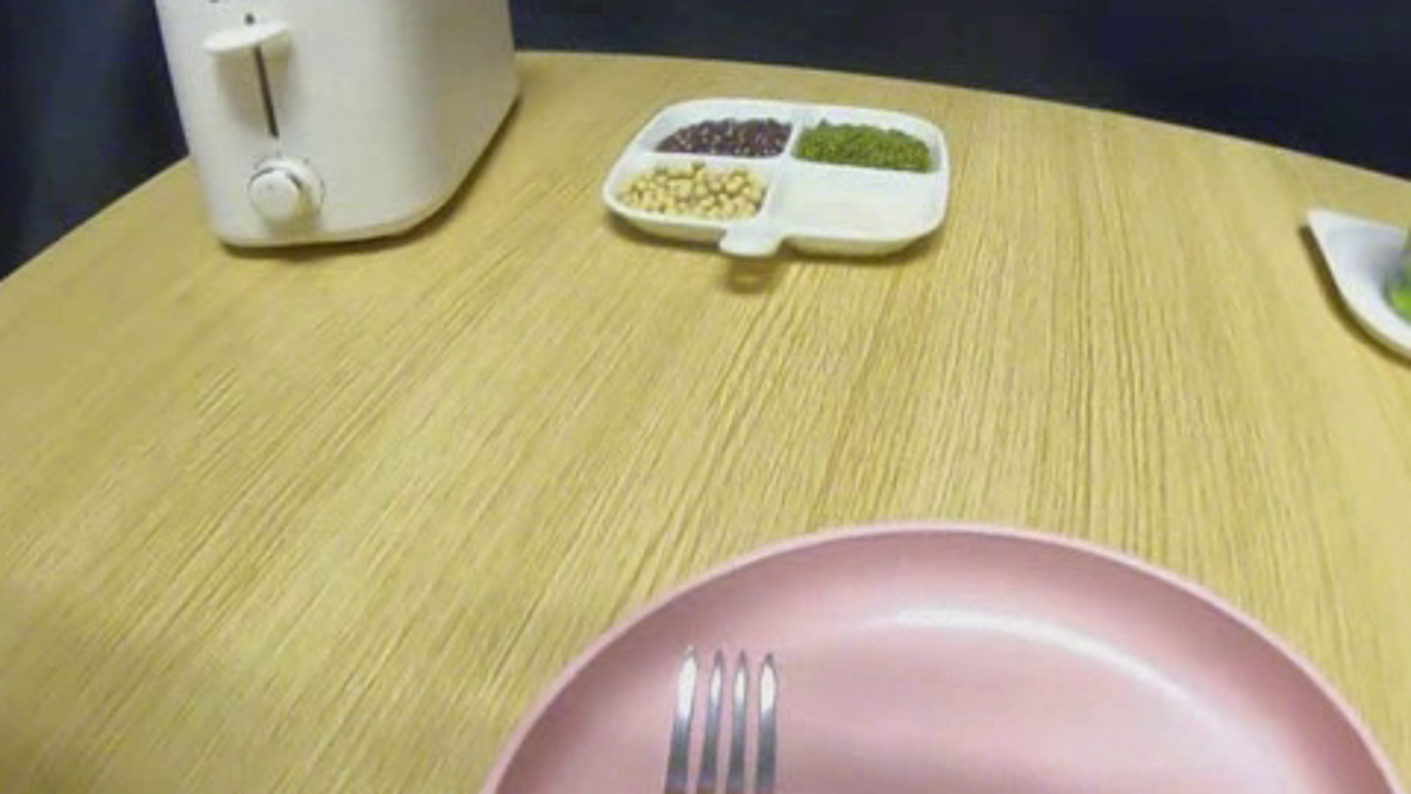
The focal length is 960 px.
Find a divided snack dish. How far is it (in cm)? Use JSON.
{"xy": [856, 213], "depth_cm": 40.1}
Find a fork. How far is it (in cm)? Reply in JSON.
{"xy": [724, 719], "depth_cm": 21.3}
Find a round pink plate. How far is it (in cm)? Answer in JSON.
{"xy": [1027, 683], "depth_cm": 22.4}
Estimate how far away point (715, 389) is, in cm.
32.7
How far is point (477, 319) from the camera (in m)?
0.36
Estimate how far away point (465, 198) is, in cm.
44.0
